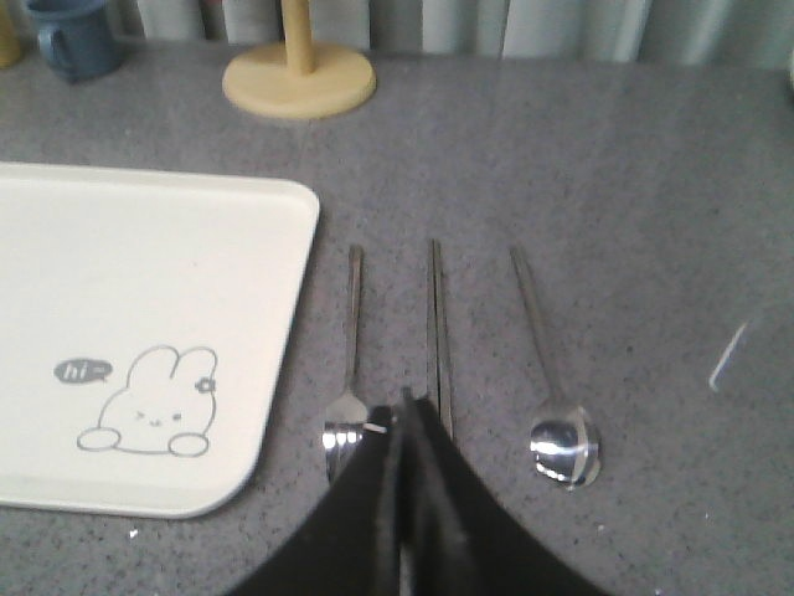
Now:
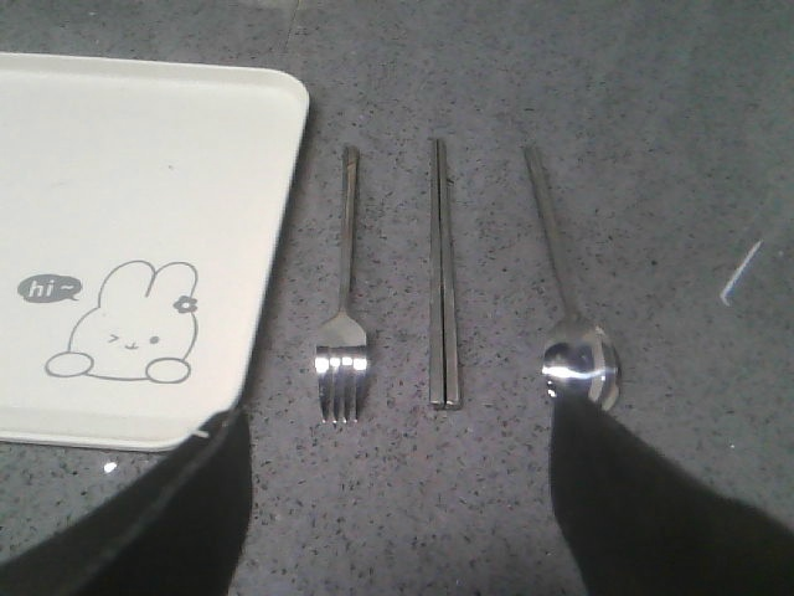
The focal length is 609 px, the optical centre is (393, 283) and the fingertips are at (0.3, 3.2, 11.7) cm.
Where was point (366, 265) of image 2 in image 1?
[369, 350]
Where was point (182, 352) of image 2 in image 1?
[202, 427]
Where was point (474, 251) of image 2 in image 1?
[467, 338]
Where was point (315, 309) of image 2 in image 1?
[323, 389]
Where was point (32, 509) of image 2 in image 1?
[61, 572]
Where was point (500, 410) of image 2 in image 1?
[492, 482]
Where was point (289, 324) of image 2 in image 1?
[299, 403]
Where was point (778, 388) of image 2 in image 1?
[746, 462]
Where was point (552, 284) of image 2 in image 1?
[538, 368]
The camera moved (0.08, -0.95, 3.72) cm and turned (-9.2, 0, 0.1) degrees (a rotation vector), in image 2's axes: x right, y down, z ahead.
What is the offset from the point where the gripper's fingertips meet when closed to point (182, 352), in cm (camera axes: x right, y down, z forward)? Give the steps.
Same point in image 1: (202, 427)
Lens distortion: small
Without the rotation = (202, 427) rotated by (9.2, 0, -0.1) degrees = (207, 327)
Parallax in x = 207 − 182 = 25 px
Pixels from centre = 207 − 393 = -186 px
Depth = (focal length × move right − pixels from centre × move ahead) / parallax = (609 × 0.08 − (-186) × 3.72) / 25 = (48.72 − (-691.92)) / 25 = 740.64 / 25 = 29.6 cm
Right of the camera ≈ -10.1 cm
Down from the camera ≈ 3.3 cm
From the fingertips = (right, down, depth) − fingertips = (-10.1, 3.3, 29.6) − (0.3, 3.2, 11.7) = (-10.4, 0.1, 17.9) cm
Between the fingers? no
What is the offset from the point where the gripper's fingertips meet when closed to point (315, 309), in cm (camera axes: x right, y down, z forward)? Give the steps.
Same point in image 1: (323, 389)
Lens distortion: small
Without the rotation = (323, 389) rotated by (9.2, 0, -0.1) degrees = (324, 290)
Parallax in y = 290 − 309 = -19 px
Pixels from centre = 290 − 283 = 7 px
Depth = (focal length × move down − pixels from centre × move ahead) / parallax = (609 × (-0.95) − 7 × 3.72) / (-19) = (-578.55 − 26.04) / (-19) = -604.59 / (-19) = 31.8 cm
Right of the camera = (x − centre x) × depth / focal length = (315 − 393) × 31.8 / 609 = -4.1 cm
Down from the camera = (y − centre y) × depth / focal length = (309 − 283) × 31.8 / 609 = 1.4 cm
From the fingertips = (right, down, depth) − fingertips = (-4.1, 1.4, 31.8) − (0.3, 3.2, 11.7) = (-4.4, -1.8, 20.1) cm
Between the fingers? no
